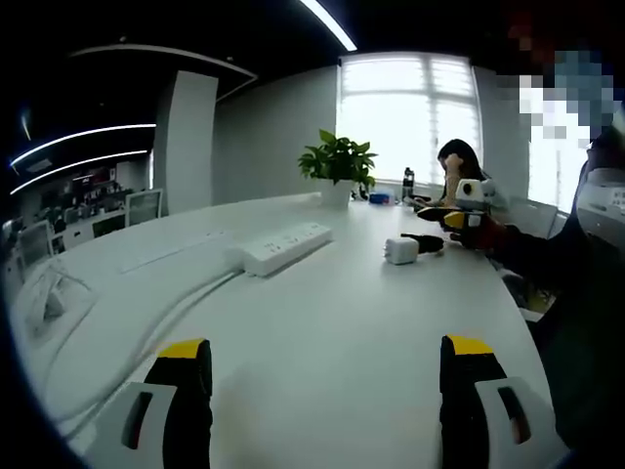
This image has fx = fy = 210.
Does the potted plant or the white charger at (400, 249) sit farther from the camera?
The potted plant.
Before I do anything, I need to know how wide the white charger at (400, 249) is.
40 mm.
